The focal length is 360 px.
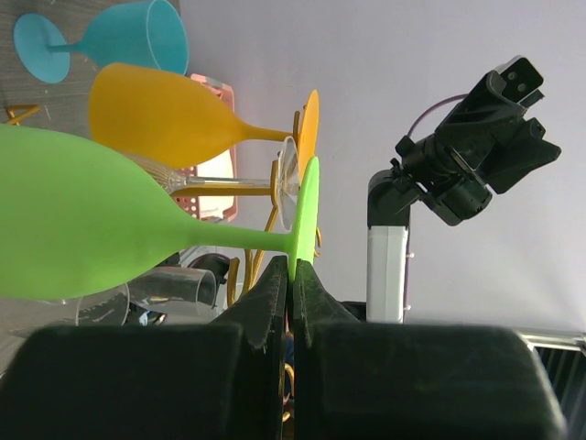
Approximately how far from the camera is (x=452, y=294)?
88.6 cm

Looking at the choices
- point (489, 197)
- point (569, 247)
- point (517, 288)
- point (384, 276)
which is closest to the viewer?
point (489, 197)

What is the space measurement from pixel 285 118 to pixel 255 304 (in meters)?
0.765

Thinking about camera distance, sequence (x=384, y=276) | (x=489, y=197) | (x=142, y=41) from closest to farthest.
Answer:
(x=142, y=41) < (x=489, y=197) < (x=384, y=276)

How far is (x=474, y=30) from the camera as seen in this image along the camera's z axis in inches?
27.12

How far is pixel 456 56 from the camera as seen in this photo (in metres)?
0.710

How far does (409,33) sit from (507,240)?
502 mm

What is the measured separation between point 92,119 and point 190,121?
2.90 inches

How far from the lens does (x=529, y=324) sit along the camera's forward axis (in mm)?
875

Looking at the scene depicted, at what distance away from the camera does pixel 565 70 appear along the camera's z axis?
684 mm

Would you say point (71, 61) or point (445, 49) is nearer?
point (71, 61)

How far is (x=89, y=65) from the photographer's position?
49.5cm

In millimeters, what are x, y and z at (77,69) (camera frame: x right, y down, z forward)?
(-290, -204, 476)

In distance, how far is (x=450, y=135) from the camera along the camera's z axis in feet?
1.195

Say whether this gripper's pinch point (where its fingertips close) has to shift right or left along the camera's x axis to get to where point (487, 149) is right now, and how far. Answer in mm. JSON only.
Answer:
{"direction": "right", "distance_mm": 201}

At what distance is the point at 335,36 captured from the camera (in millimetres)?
737

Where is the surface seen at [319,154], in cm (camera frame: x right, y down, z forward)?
(5.9, -15.4, 82.5)

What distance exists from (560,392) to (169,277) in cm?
349.9

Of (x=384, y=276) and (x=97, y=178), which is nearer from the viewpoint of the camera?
(x=97, y=178)

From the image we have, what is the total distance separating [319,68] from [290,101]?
9.2 cm

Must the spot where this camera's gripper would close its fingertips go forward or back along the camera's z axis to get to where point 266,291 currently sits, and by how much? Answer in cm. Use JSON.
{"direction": "back", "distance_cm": 4.9}

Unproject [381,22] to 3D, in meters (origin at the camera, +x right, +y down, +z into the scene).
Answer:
(0.177, -0.399, 0.714)

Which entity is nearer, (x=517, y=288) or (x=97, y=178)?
(x=97, y=178)

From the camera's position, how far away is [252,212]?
0.906 m

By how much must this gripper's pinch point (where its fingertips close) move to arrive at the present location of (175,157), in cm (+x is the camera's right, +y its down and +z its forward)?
(-8.9, -6.7, 12.9)

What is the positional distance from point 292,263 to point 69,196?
90 mm

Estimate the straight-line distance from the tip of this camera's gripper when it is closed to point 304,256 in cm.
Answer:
0.9
